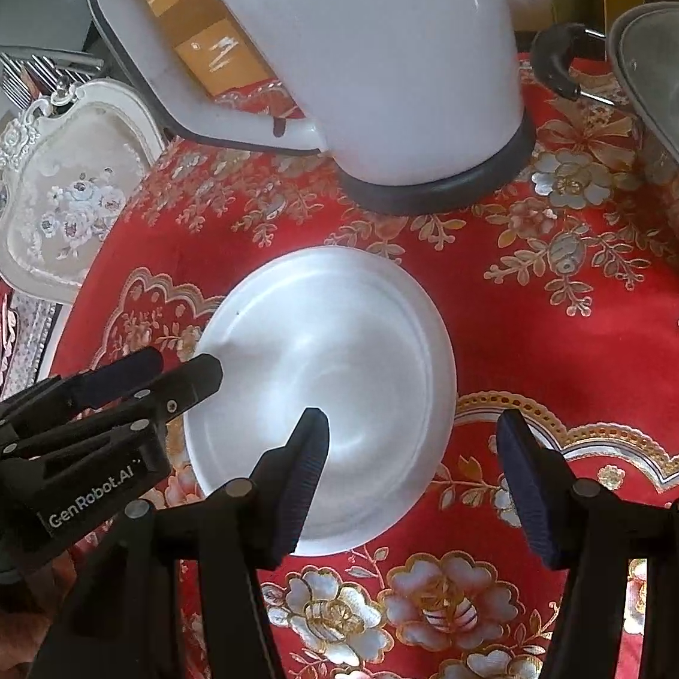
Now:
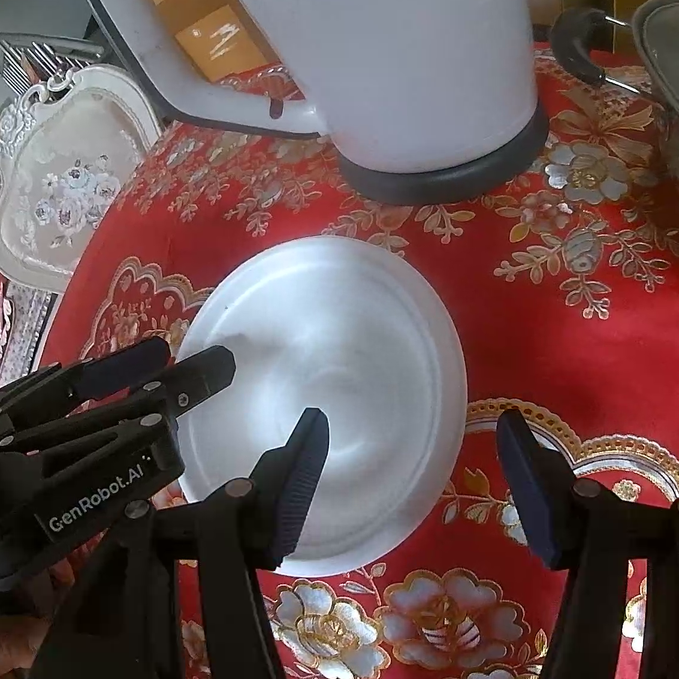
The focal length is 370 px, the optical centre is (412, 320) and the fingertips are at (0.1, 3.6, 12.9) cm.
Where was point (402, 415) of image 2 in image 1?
[400, 410]
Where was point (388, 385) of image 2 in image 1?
[387, 382]
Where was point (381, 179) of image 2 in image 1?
[378, 191]
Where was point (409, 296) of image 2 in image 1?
[405, 300]
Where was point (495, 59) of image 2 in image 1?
[479, 76]
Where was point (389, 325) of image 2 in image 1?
[386, 327]
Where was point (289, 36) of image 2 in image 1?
[292, 61]
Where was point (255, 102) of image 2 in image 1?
[259, 121]
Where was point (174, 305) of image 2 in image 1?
[185, 313]
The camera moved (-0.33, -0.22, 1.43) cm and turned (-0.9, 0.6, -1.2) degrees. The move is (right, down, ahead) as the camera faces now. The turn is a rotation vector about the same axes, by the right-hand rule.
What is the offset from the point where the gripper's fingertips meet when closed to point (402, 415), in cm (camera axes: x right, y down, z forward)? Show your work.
In image 1: (400, 410)
Lens distortion: too large to triangulate
Estimated depth ≈ 14.5 cm
Right of the camera = (x - centre x) * depth / focal length = (402 - 412) * 14.5 / 370 = -0.4 cm
Down from the camera = (y - centre y) * depth / focal length = (415 - 320) * 14.5 / 370 = 3.7 cm
Offset = (right, down, depth) - fingertips = (-0.4, 3.7, 14.5) - (0.1, 3.6, 12.9) = (-0.5, 0.1, 1.6) cm
Between the fingers? maybe
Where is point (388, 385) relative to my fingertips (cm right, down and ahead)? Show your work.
In image 1: (387, 382)
Lens distortion: small
With the camera's turn undone = (387, 382) rotated by (0.9, -0.6, 1.2) degrees = (382, 376)
Disparity in y = 376 - 385 = -9 px, too small to triangulate
Estimated depth ≈ 15.0 cm
Right of the camera = (x - centre x) * depth / focal length = (388 - 412) * 15.0 / 370 = -1.0 cm
Down from the camera = (y - centre y) * depth / focal length = (385 - 320) * 15.0 / 370 = 2.6 cm
Offset = (right, down, depth) - fingertips = (-1.0, 2.6, 15.0) - (0.1, 3.6, 12.9) = (-1.1, -1.0, 2.1) cm
Between the fingers? no
